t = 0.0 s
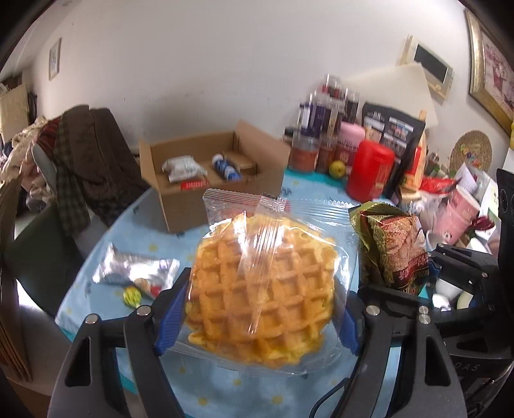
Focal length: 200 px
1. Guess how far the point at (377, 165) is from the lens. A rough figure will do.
0.39 metres.
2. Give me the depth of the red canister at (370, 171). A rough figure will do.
0.41 metres.
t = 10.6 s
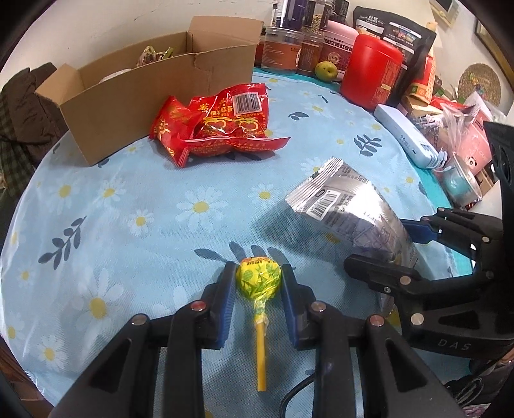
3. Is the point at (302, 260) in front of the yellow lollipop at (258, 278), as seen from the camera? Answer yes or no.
No.
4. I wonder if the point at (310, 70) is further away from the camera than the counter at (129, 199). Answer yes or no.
Yes.
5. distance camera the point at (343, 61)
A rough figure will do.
0.33 metres.
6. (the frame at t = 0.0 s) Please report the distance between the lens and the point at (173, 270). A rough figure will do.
0.25 metres.
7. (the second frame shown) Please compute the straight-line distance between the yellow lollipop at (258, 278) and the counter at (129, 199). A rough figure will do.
0.13 metres.
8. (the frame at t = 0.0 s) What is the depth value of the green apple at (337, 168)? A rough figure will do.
0.53 metres.
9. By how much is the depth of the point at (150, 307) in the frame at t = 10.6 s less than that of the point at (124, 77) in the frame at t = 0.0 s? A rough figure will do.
0.55 metres.
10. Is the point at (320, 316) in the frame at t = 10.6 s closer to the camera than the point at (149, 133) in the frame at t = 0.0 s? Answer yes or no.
Yes.
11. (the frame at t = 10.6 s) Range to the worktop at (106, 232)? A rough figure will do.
0.12 metres.
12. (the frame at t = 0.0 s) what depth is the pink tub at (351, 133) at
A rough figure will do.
0.50 metres.
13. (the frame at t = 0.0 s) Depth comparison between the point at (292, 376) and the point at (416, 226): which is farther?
The point at (292, 376).
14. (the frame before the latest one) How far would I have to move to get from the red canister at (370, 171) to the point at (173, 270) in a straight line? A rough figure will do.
0.46 metres.
